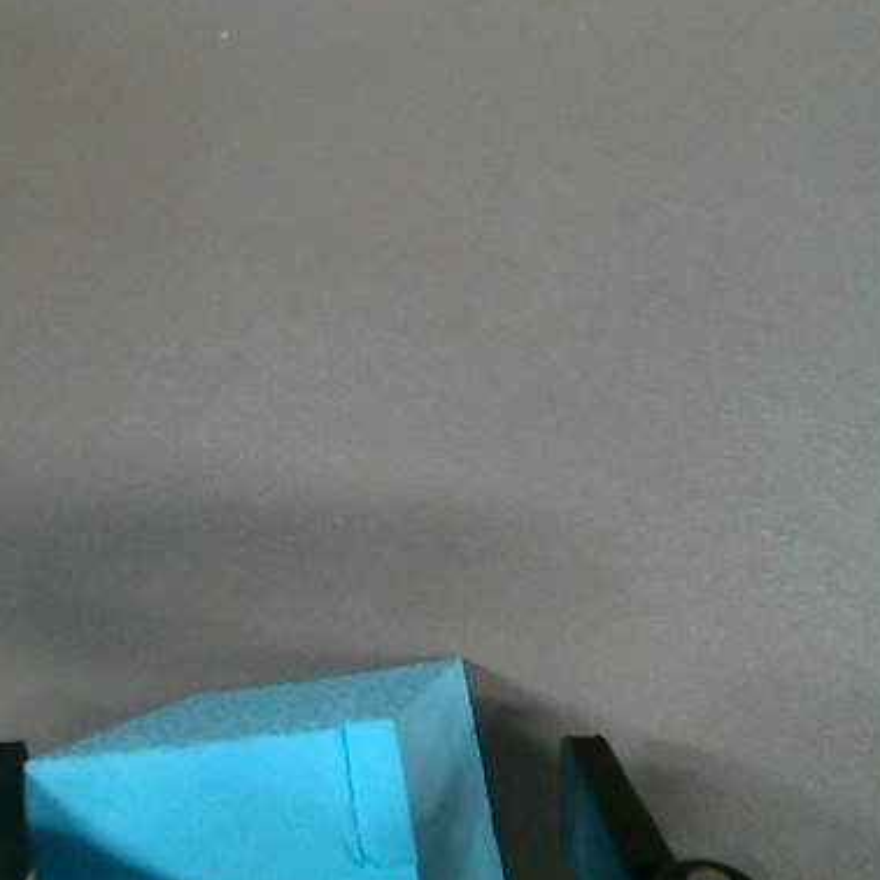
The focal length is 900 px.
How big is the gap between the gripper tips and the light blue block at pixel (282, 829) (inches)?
1.6 inches

